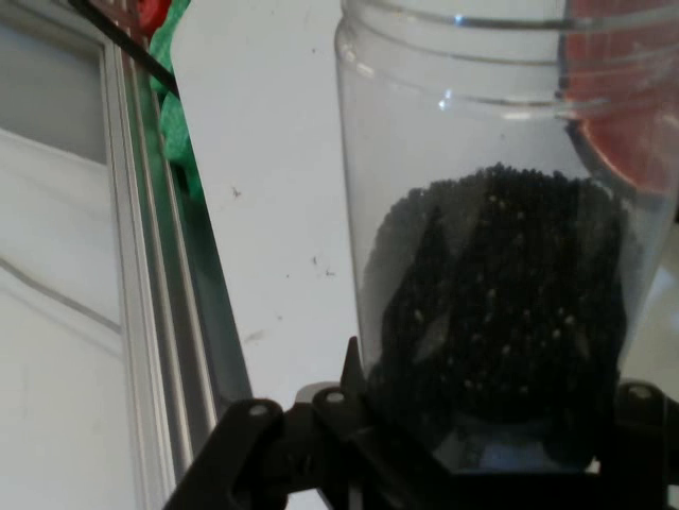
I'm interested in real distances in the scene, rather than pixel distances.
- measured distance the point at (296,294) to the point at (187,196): 42 cm.
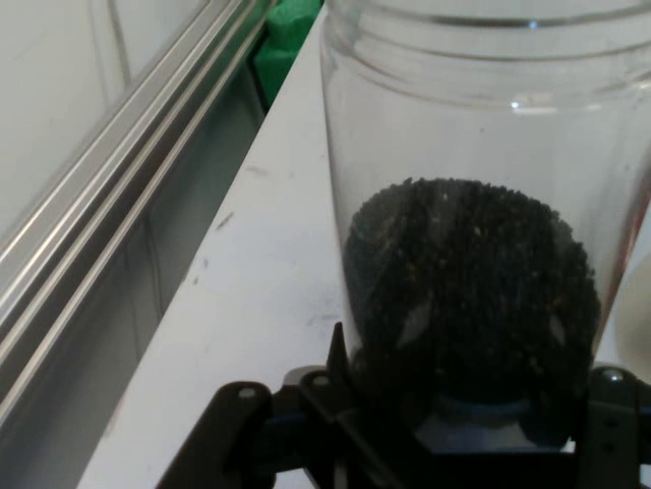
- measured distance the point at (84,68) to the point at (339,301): 43 cm.
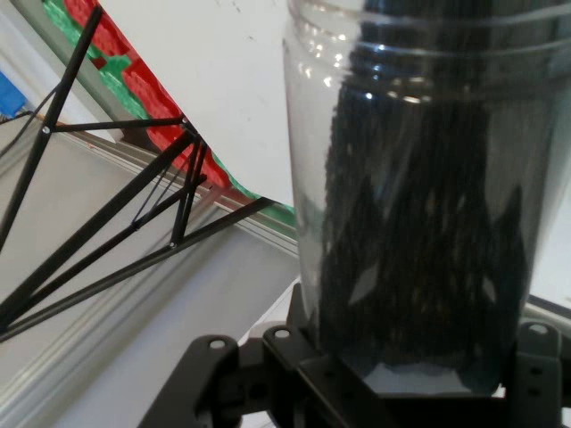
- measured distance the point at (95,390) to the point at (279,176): 59 cm.
